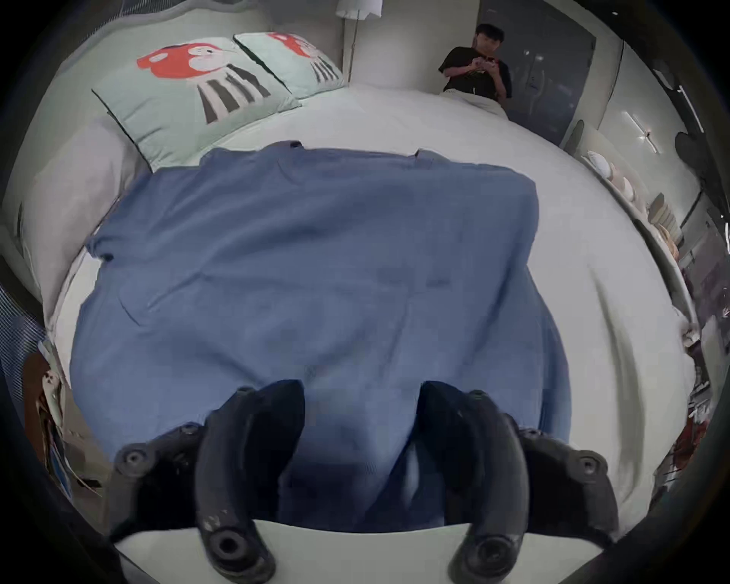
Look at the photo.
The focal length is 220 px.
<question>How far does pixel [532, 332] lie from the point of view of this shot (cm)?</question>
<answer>approximately 15.4cm</answer>
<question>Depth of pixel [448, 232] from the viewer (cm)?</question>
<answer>approximately 19.8cm</answer>
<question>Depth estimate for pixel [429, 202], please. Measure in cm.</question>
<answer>approximately 21.4cm</answer>
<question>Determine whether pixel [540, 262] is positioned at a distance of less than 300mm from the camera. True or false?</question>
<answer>true</answer>
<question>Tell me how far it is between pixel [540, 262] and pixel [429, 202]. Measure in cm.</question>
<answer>approximately 13.6cm</answer>
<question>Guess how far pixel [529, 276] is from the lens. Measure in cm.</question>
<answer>approximately 18.0cm</answer>
